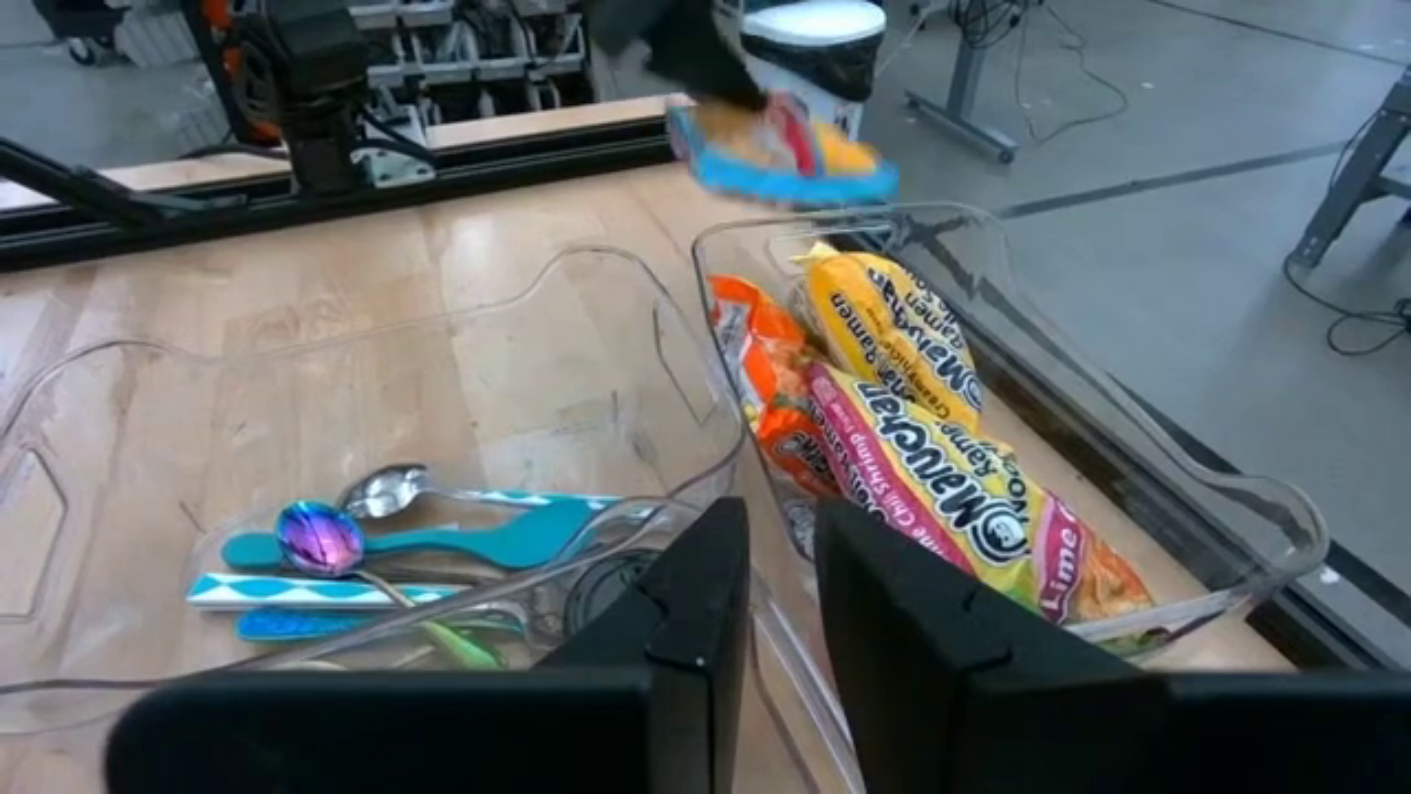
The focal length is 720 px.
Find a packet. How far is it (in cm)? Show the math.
Location: (885, 323)
Endpoints: (800, 280), (973, 369)
Size in pixels = √((973 - 800)² + (369 - 280)²) = 195 px
Actual size ≈ 8.8 cm
Distance = focal length × actual size / size in pixels = 720 × 8.8 / 195 = 32.5 cm
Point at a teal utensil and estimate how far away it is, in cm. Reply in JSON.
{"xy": [532, 539], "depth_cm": 33.6}
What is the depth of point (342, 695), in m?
0.035
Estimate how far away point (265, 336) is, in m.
0.471
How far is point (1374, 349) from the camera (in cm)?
180.9
